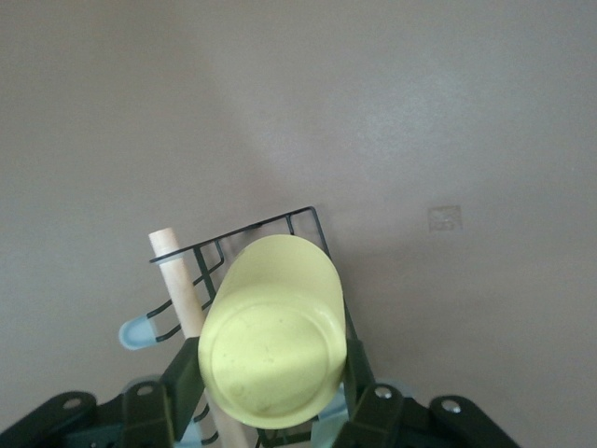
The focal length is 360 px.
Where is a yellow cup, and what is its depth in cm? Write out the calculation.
Pixel: (272, 349)
Endpoints: (201, 331), (345, 331)
Apparent size = 345 - 201 = 144 px
Physical size ≈ 5.4 cm
Depth = focal length * physical size / apparent size = 360 * 5.4 / 144 = 13.5 cm
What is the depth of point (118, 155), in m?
0.38
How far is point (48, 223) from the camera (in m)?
0.41
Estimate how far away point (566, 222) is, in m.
0.32
